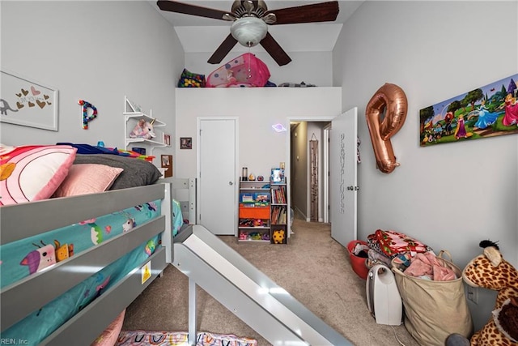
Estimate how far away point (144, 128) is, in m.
2.365
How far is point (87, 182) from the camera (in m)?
0.741
